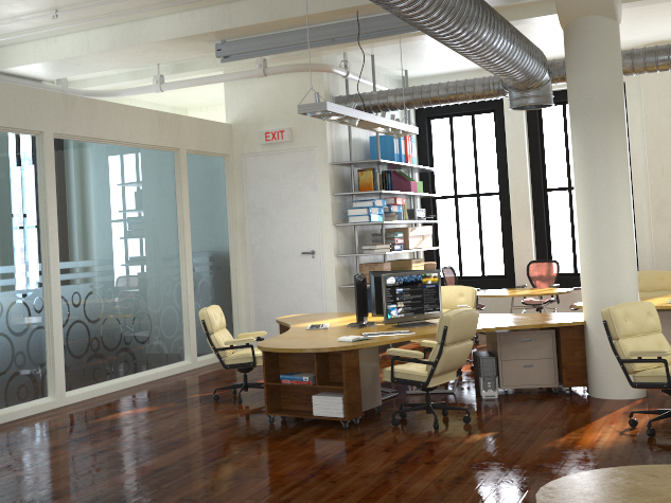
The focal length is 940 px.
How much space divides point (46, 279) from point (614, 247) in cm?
583

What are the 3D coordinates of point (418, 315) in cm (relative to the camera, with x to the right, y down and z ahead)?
(83, 65, 996)

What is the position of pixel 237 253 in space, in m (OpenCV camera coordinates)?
(-1.49, 0.03, 14.19)

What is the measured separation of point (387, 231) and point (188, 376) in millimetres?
4613

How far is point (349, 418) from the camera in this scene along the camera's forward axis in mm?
8412

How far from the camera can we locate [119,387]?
1114 centimetres

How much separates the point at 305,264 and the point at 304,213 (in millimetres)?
745

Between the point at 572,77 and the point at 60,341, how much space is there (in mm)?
6013

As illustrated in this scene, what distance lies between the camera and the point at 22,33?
11060 millimetres

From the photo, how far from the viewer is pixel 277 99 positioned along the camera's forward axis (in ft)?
45.6

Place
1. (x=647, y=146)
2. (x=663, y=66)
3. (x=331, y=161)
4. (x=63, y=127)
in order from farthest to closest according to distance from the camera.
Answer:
(x=647, y=146)
(x=331, y=161)
(x=663, y=66)
(x=63, y=127)

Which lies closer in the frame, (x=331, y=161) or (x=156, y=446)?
(x=156, y=446)

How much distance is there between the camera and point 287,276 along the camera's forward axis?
14.0 m

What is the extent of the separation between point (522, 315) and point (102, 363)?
481cm

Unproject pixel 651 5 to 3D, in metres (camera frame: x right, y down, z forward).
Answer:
(4.00, -3.16, 12.56)

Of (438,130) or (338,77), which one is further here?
(438,130)

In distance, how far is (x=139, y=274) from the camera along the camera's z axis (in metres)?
11.8

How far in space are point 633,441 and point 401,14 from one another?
12.3 feet

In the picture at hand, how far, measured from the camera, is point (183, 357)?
41.8 feet

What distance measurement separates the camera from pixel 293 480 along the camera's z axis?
22.1 feet

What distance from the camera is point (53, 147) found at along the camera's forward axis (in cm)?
1013

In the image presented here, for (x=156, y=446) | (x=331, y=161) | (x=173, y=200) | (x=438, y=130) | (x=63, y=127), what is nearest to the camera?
(x=156, y=446)
